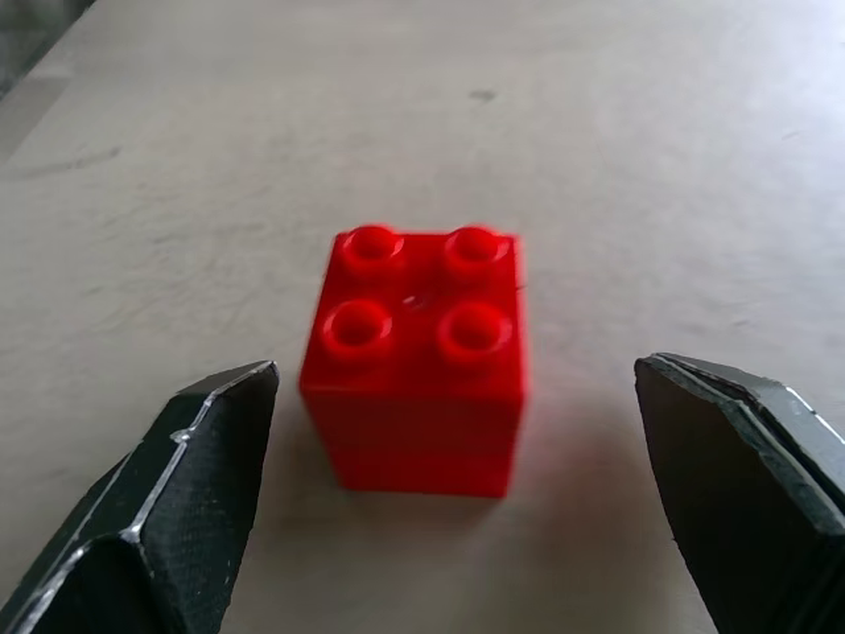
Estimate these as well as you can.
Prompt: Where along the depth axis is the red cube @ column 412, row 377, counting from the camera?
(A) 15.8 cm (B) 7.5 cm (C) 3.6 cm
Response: (B) 7.5 cm

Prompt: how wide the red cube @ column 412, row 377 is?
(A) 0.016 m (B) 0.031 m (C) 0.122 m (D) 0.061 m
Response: (B) 0.031 m

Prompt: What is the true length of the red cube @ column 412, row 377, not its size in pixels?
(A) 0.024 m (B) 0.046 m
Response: (B) 0.046 m

